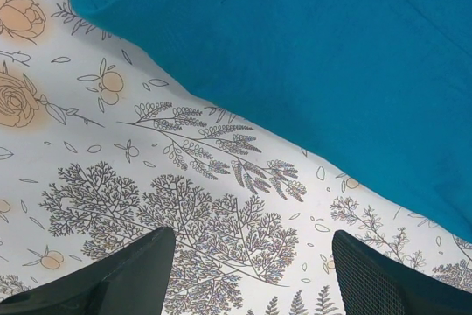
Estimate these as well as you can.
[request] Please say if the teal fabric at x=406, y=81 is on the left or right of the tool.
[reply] I'm going with right.
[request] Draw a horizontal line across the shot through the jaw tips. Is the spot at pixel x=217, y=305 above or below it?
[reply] In the shot, the spot at pixel x=217, y=305 is below the jaw tips.
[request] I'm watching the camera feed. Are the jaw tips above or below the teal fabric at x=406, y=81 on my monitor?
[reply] In the photo, the jaw tips are below the teal fabric at x=406, y=81.
